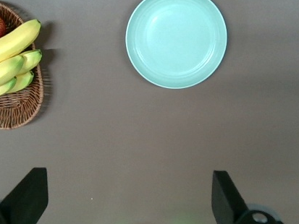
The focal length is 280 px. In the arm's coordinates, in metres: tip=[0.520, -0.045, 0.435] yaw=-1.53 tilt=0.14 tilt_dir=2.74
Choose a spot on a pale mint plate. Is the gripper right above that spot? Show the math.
Pale mint plate: pixel (175, 37)
Spot straight below the gripper: (155, 65)
Error right in the picture ~ 0.041 m
Error up in the picture ~ 0.058 m
Picture right, in the arm's axes = (cos(yaw), sin(yaw)) = (cos(-1.53), sin(-1.53)) = (0.041, -0.999)
Picture up, in the arm's axes = (-sin(yaw), cos(yaw)) = (0.999, 0.041)
Move = error right * picture right + error up * picture up = 0.041 * (0.041, -0.999) + 0.058 * (0.999, 0.041) = (0.060, -0.039) m
Goal = tip + move = (0.520, -0.045) + (0.060, -0.039) = (0.580, -0.084) m
Length of the move = sqrt(0.060**2 + (-0.039)**2) = 0.072 m
Lined up (within 0.02 m)? 0.072 >= 0.02, so no
